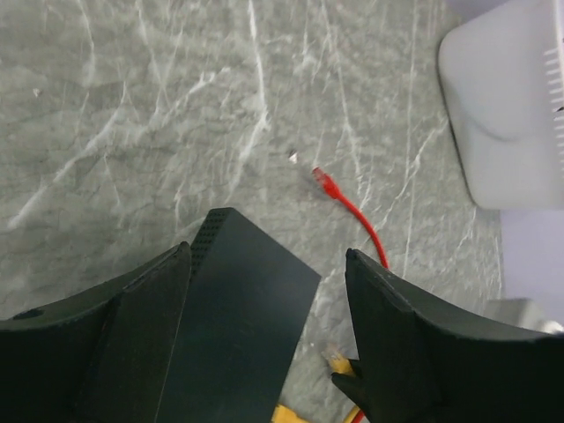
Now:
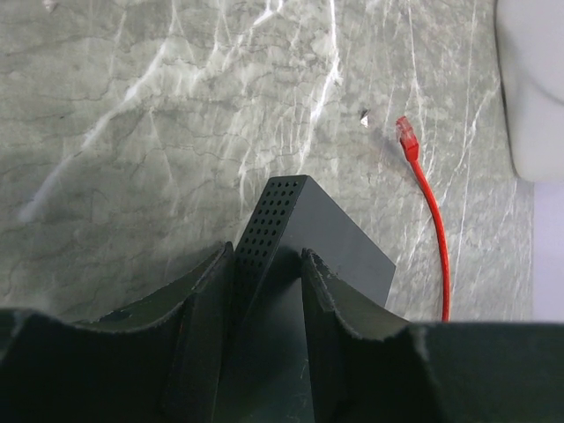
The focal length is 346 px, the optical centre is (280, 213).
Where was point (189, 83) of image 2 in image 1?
[134, 136]
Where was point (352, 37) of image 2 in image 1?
[280, 94]
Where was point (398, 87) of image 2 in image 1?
[329, 130]
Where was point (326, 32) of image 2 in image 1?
[254, 92]
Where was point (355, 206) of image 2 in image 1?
[284, 226]
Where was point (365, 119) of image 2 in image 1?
[294, 157]
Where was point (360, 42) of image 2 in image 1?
[288, 98]
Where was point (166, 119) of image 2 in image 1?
[116, 161]
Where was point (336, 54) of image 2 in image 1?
[264, 108]
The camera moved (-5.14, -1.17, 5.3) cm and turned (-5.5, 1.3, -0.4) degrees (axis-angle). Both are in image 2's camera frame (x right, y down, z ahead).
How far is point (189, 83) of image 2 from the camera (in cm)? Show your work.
In image 1: (134, 136)
Lens distortion: small
Without the rotation = (134, 136) rotated by (5.5, -1.3, 0.4) degrees = (121, 98)
Disparity in x = 121 - 189 = -68 px
Pixels from centre = 121 - 280 = -159 px
Depth = (focal length * move right - pixels from centre * move ahead) / disparity = (346 * (-5.14) - (-159) * 5.3) / (-68) = (-1778.44 - (-842.7)) / (-68) = -935.74 / (-68) = 13.8 cm
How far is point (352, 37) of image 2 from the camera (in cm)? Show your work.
In image 1: (280, 94)
Lens distortion: small
Without the rotation = (280, 94) rotated by (5.5, -1.3, 0.4) degrees = (273, 55)
Disparity in x = 273 - 352 = -79 px
Pixels from centre = 273 - 280 = -7 px
Depth = (focal length * move right - pixels from centre * move ahead) / disparity = (346 * (-5.14) - (-7) * 5.3) / (-79) = (-1778.44 - (-37.1)) / (-79) = -1741.34 / (-79) = 22.0 cm
